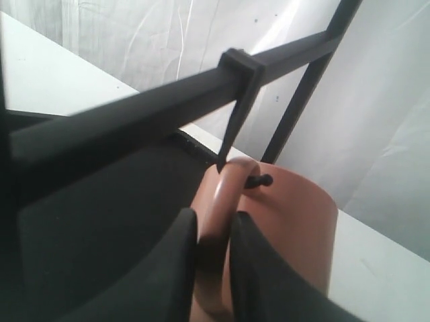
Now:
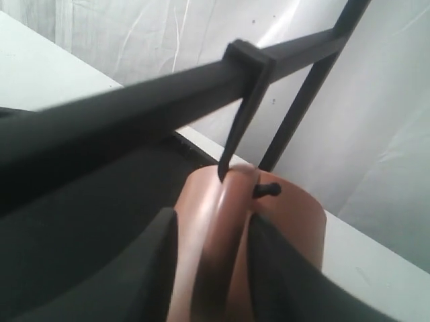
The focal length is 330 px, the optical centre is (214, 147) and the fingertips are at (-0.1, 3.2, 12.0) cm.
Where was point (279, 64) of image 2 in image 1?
[268, 69]
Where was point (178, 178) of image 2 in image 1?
[184, 174]
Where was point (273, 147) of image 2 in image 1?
[273, 142]
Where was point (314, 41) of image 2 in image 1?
[305, 45]
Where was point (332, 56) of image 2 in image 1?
[326, 56]
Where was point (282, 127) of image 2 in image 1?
[282, 123]
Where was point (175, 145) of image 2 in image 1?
[181, 144]
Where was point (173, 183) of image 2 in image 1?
[180, 179]
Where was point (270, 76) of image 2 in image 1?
[260, 80]
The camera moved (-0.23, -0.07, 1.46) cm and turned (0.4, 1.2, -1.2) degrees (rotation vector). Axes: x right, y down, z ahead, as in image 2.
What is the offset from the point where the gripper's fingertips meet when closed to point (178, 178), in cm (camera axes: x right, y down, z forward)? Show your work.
Same point in image 1: (184, 174)
Lens distortion: small
Without the rotation = (184, 174) rotated by (-0.4, -1.2, 1.2) degrees = (176, 176)
Disparity in x = 176 - 178 = -2 px, too small to triangulate
Depth ≈ 28.2 cm
Right of the camera = (x - centre x) · depth / focal length = (178 - 214) · 28.2 / 330 = -3.1 cm
Down from the camera = (y - centre y) · depth / focal length = (178 - 147) · 28.2 / 330 = 2.6 cm
Offset = (right, down, depth) - fingertips = (-3.1, 2.6, 28.2) - (-0.1, 3.2, 12.0) = (-3.0, -0.6, 16.2) cm
Would the fingertips close on that exact spot? no
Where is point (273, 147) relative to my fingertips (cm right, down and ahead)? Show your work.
Same point in image 1: (273, 142)
Lens distortion: small
Without the rotation = (273, 142) rotated by (-0.4, -1.2, 1.2) degrees = (266, 145)
Disparity in x = 266 - 273 = -7 px, too small to triangulate
Depth ≈ 22.7 cm
Right of the camera = (x - centre x) · depth / focal length = (273 - 214) · 22.7 / 330 = 4.1 cm
Down from the camera = (y - centre y) · depth / focal length = (147 - 147) · 22.7 / 330 = 0.0 cm
Offset = (right, down, depth) - fingertips = (4.1, 0.0, 22.7) - (-0.1, 3.2, 12.0) = (4.2, -3.2, 10.7) cm
Would the fingertips close on that exact spot? no
